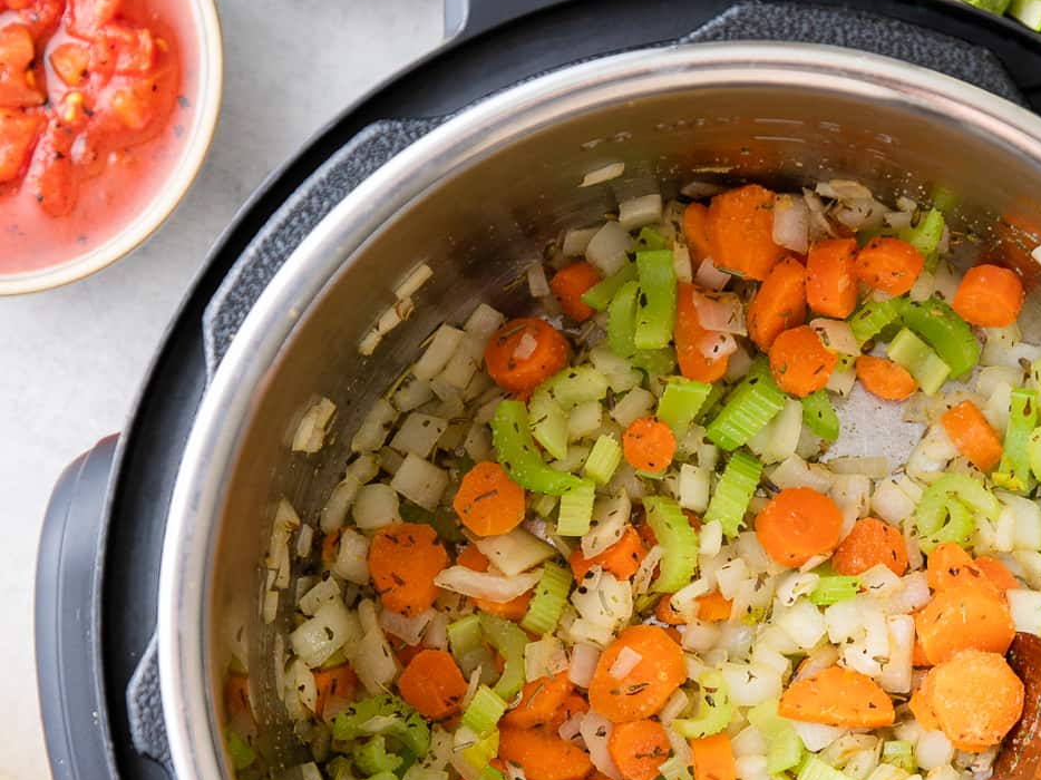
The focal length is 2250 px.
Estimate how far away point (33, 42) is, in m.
0.548
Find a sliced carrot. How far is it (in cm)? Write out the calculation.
Pixel: (838, 701)
Opposite edges: (782, 694), (897, 711)
Apparent size = sqrt((897 - 782)^2 + (711 - 694)^2) = 116 px
Physical size ≈ 2.7 cm
Depth = focal length * physical size / apparent size = 2250 * 2.7 / 116 = 52.4 cm
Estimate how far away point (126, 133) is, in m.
0.548
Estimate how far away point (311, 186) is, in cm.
45.9
